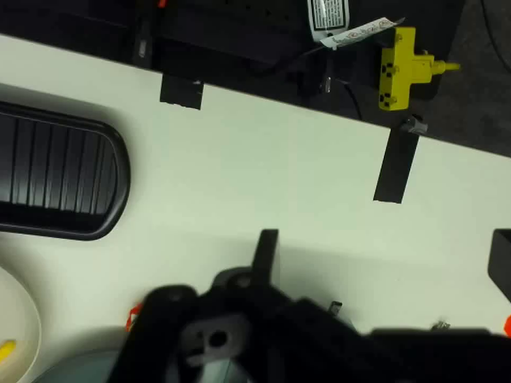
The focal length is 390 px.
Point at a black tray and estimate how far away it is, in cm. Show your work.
Pixel: (48, 166)
Edges: (36, 235), (50, 112)
Span in pixels = √((50 - 36)² + (235 - 112)²) = 124 px
Actual span ≈ 14.9 cm
Distance = focal length · actual span / span in pixels = 390 · 14.9 / 124 = 46.9 cm
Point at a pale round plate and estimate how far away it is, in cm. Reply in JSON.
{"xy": [1, 318], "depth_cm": 51.3}
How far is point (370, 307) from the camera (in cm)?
66.4
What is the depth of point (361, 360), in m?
0.077
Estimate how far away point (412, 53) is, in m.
0.513
